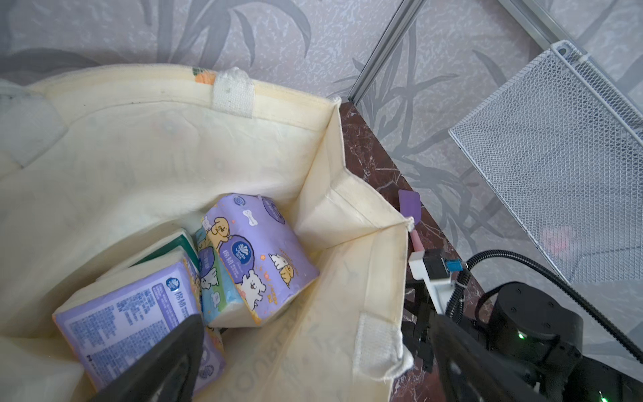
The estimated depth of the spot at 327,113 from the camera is 20.7 cm.
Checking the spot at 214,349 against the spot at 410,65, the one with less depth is the spot at 214,349.
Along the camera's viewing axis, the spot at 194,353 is 8.9 cm out.
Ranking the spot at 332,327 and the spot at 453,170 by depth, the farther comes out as the spot at 453,170.
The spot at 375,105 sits 70.0 cm from the camera.
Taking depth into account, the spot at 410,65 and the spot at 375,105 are 14.6 cm apart.
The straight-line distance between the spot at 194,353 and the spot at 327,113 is 18.5 cm.
